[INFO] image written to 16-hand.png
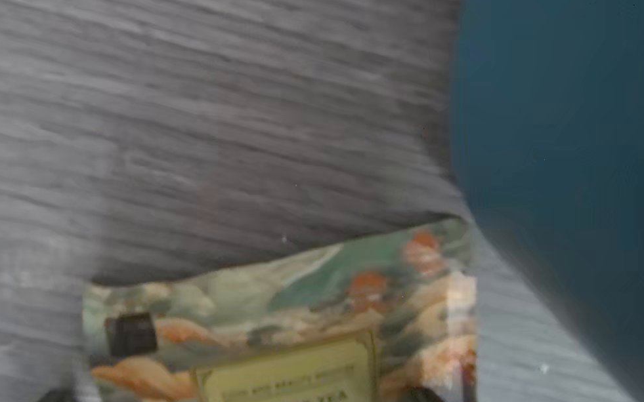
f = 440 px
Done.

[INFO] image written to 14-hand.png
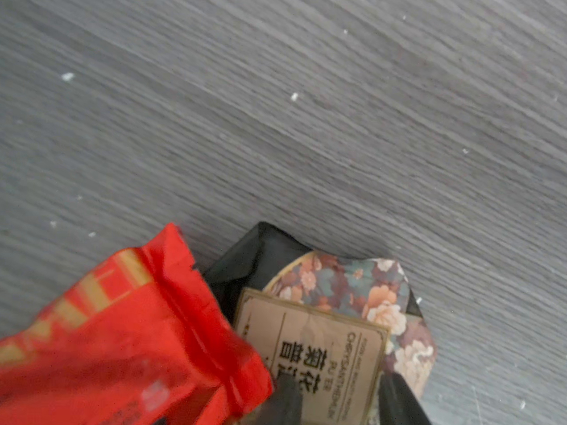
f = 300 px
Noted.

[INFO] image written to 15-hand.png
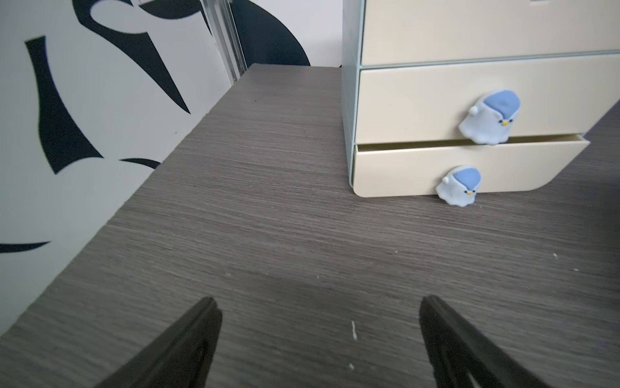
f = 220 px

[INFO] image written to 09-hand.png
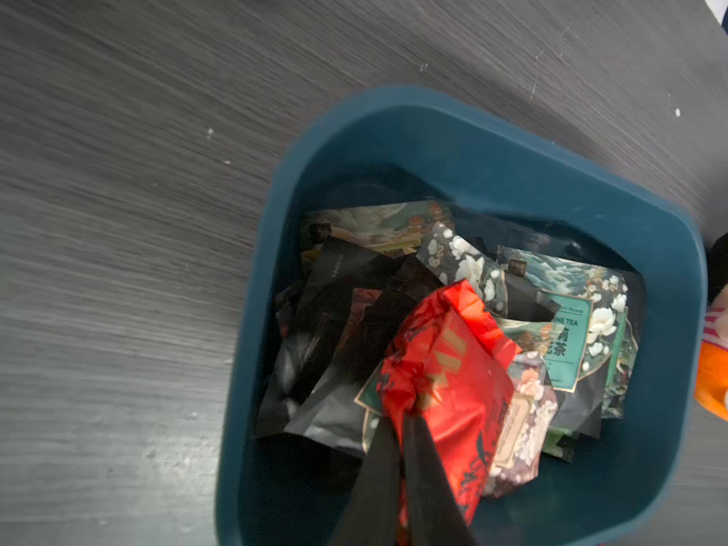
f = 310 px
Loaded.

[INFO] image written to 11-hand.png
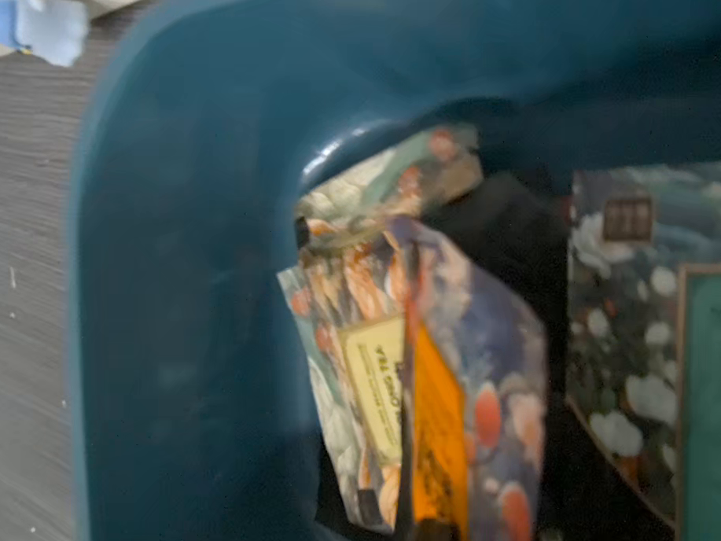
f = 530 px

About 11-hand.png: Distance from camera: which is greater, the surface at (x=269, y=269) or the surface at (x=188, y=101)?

the surface at (x=269, y=269)

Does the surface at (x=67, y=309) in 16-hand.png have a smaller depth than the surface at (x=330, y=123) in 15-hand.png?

yes

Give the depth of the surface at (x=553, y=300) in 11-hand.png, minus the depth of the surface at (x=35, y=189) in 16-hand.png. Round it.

1 inch

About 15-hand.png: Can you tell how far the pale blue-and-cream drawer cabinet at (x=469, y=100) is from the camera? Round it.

approx. 5 inches

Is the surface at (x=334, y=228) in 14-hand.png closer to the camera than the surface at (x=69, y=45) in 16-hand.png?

no

